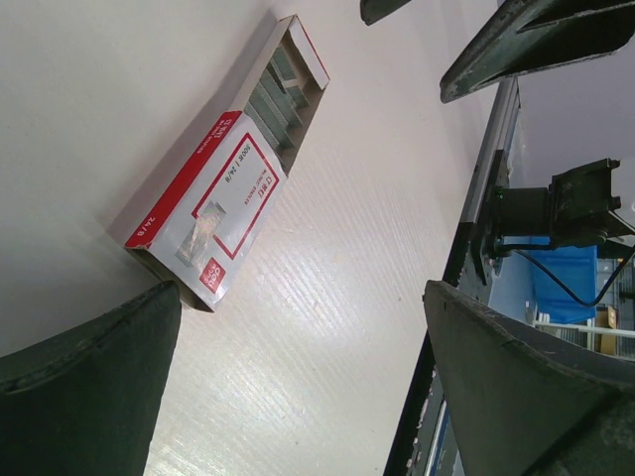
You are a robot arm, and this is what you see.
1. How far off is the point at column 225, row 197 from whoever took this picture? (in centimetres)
The point at column 225, row 197 sits about 15.7 cm away.
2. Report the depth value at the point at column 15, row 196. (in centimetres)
The point at column 15, row 196 sits about 11.1 cm away.
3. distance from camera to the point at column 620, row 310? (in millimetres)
3810 mm from the camera.
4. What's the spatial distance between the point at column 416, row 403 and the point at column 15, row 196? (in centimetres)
Looks like 33.8 cm.
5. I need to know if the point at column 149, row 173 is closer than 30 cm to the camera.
yes
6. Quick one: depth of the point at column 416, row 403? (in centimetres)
Approximately 36.4 cm.
